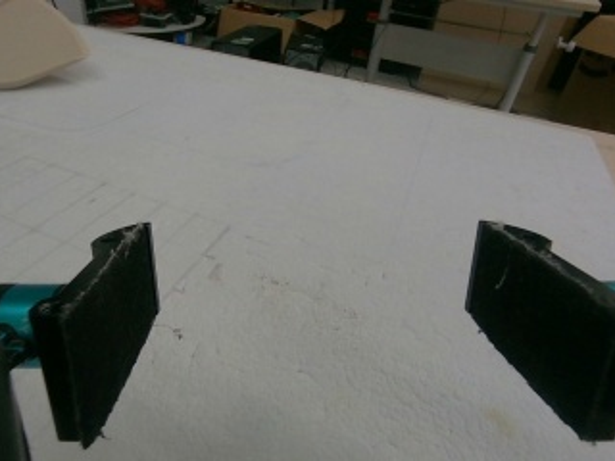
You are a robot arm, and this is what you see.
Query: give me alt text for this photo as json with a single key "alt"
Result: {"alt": "two gripper fingers held open over a scuffed white tabletop, with a cluttered room behind it"}
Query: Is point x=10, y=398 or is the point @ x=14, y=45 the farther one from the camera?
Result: The point @ x=14, y=45.
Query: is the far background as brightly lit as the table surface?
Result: no, the background past the table edge looks noticeably darker.
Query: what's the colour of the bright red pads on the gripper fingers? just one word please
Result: black
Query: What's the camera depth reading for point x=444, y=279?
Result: Estimated at 194 mm.
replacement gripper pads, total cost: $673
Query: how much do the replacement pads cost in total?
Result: $673 in total
